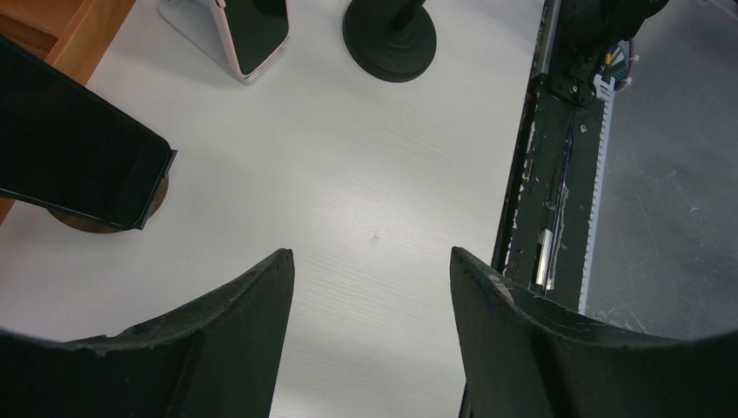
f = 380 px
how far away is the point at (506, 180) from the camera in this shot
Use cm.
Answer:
45.8 centimetres
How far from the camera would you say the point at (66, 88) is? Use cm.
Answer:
21.6 centimetres
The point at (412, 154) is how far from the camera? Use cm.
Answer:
42.0 centimetres
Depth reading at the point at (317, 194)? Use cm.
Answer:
37.7 centimetres
